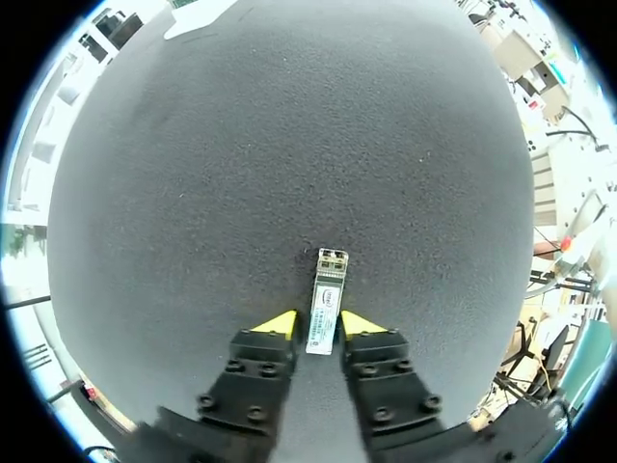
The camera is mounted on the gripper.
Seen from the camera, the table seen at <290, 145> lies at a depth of 10 cm.
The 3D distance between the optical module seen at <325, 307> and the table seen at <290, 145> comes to 9 cm.
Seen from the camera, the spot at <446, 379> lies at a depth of 10 cm.
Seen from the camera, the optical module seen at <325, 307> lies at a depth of 9 cm.
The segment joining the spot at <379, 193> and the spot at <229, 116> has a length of 10 cm.
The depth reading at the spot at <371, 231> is 10 cm.
